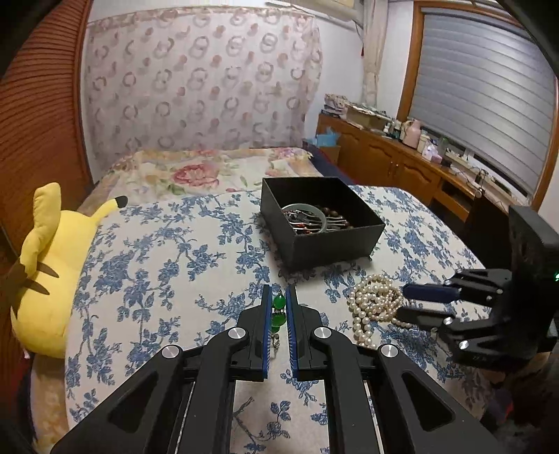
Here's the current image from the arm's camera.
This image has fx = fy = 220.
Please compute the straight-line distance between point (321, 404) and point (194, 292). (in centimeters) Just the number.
16.5

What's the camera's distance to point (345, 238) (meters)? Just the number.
0.235

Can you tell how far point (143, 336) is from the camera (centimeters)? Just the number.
15.8

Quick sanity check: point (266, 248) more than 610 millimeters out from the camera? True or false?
false

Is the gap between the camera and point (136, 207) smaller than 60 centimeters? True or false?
true

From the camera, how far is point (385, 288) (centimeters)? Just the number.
23.2

